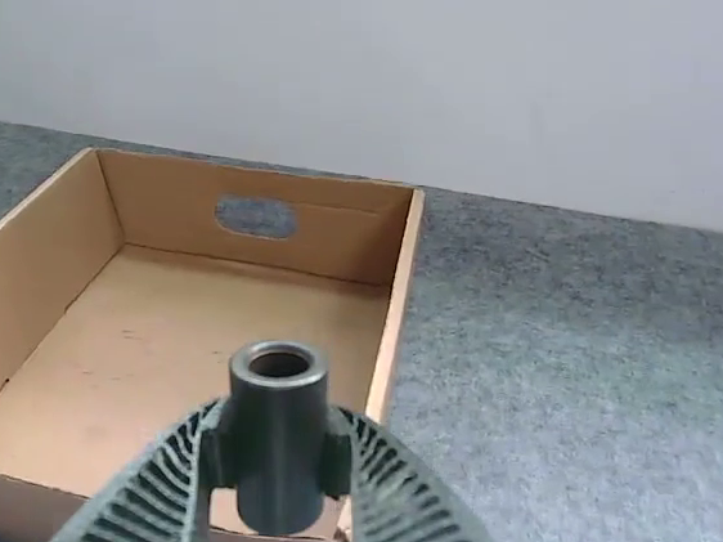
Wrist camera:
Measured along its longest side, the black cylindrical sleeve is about 38 mm.
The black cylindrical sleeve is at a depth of 104 mm.
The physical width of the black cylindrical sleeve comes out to 18 mm.
